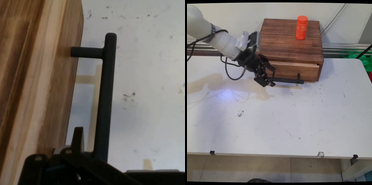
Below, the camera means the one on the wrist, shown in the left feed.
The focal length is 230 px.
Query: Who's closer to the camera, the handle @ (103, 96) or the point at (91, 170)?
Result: point at (91, 170)
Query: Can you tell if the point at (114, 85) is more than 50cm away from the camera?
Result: No
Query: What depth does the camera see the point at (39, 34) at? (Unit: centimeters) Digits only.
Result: 23.0
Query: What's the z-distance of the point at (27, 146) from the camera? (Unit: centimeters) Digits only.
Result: 18.8
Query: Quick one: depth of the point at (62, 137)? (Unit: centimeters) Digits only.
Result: 28.3
